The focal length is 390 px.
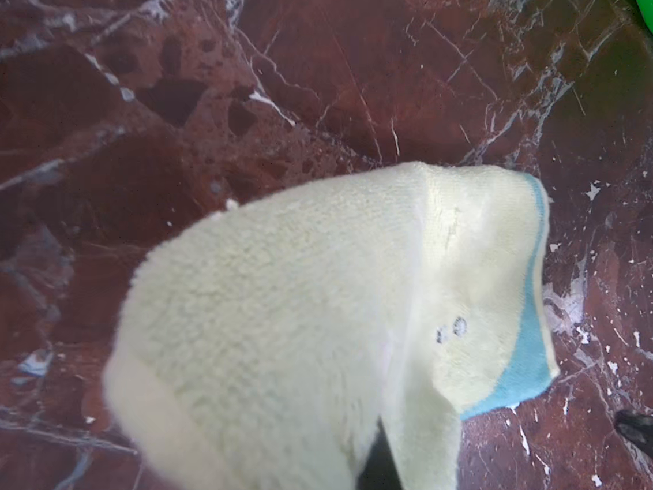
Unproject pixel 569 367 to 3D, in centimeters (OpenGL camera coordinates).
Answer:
(15.8, -7.4, -25.2)

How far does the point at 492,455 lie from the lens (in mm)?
239

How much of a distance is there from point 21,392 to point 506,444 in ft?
0.832

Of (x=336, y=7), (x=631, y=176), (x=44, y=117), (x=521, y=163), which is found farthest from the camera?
(x=631, y=176)

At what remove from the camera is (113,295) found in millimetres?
191

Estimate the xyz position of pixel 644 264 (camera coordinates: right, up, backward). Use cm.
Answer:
(22.8, -1.3, -26.8)

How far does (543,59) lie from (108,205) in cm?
27.5

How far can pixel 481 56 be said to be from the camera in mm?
236

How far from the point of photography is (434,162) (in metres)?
0.228

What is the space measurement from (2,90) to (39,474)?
0.520ft

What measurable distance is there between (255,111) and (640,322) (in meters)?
0.290

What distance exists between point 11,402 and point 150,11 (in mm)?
179

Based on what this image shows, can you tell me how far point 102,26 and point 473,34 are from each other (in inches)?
8.27

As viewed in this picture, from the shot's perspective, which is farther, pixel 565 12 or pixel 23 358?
pixel 565 12

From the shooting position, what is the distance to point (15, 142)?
7.08 inches

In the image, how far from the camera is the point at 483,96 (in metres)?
0.236

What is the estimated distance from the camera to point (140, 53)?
19.1 centimetres

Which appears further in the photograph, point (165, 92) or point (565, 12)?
point (565, 12)

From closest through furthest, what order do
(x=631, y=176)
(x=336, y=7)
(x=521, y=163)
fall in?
(x=336, y=7) → (x=521, y=163) → (x=631, y=176)

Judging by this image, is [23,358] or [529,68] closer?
[23,358]

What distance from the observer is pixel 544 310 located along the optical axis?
0.248 metres

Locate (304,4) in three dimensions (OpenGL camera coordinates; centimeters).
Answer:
(-1.2, 12.7, -20.9)

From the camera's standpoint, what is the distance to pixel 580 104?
0.254 m
